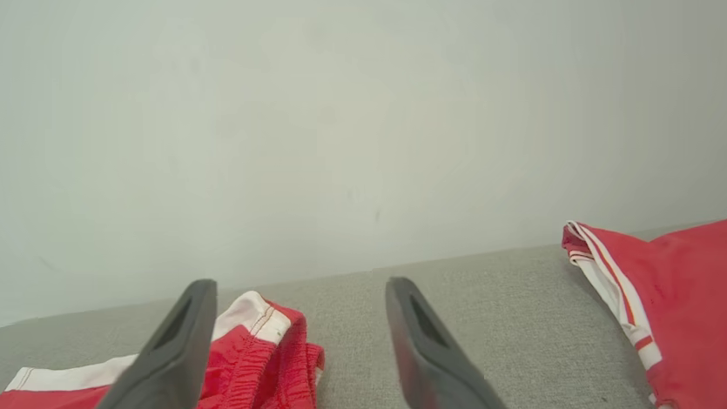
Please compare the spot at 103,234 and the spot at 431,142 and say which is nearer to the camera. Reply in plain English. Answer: Of the spot at 103,234 and the spot at 431,142, nearest the camera position is the spot at 431,142.
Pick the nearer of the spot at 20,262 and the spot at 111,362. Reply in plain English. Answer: Of the two, the spot at 20,262 and the spot at 111,362, the one nearest the camera is the spot at 111,362.
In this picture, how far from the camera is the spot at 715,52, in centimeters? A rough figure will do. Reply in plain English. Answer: The spot at 715,52 appears at a camera distance of 48 cm.
